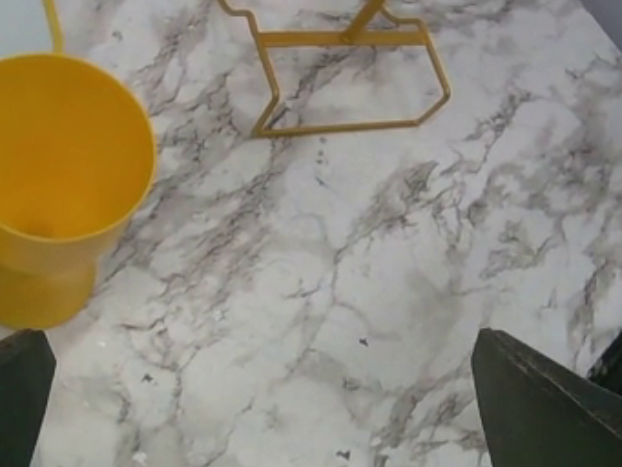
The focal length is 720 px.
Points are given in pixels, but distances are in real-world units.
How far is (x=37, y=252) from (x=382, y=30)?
15.58 inches

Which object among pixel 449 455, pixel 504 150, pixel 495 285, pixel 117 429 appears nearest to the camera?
pixel 117 429

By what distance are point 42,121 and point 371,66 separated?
0.331 m

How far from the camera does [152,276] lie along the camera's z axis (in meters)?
0.455

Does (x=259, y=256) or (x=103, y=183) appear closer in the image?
(x=103, y=183)

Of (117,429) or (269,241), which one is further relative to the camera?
(269,241)

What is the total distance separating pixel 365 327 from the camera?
1.657ft

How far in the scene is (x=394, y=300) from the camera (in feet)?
1.716

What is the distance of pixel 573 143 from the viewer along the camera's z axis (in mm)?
663

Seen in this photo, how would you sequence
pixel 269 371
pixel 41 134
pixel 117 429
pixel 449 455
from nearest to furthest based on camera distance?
pixel 41 134, pixel 117 429, pixel 269 371, pixel 449 455

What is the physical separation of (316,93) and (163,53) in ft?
0.398

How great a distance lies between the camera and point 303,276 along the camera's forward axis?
49.9cm

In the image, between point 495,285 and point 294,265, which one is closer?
point 294,265

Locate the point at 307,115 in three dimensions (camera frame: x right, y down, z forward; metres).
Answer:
(-0.003, -0.090, 0.552)

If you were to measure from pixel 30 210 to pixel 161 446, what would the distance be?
157mm

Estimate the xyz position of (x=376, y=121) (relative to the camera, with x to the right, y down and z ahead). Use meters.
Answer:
(0.052, -0.089, 0.576)

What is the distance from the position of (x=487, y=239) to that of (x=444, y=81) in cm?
13.1

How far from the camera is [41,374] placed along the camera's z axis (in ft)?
0.465

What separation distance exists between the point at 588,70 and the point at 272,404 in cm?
47.5

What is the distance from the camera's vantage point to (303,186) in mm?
526

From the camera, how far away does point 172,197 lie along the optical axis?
0.480 m

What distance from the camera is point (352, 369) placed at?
19.25 inches

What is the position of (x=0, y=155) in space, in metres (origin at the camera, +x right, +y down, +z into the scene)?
(-0.145, -0.036, 0.331)
